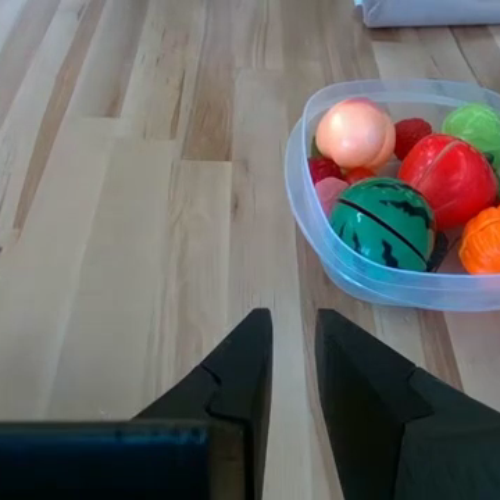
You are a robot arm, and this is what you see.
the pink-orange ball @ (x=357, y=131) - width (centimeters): 5.0
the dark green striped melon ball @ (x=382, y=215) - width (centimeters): 5.7
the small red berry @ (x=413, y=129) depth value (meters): 0.315
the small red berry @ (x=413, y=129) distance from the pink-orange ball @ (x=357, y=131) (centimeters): 5.3
